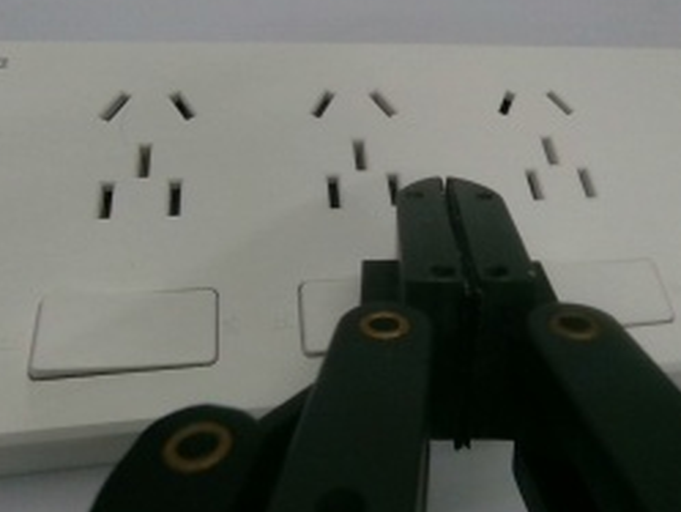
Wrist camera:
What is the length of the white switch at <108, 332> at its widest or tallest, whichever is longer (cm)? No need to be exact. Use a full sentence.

The longest visible dimension of the white switch at <108, 332> is 3 centimetres.

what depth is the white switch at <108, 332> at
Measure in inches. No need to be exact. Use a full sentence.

Measured from the camera, the white switch at <108, 332> is 4 inches away.

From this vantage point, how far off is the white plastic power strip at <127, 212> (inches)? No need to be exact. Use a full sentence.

From the viewpoint of this photo, the white plastic power strip at <127, 212> is 4 inches away.

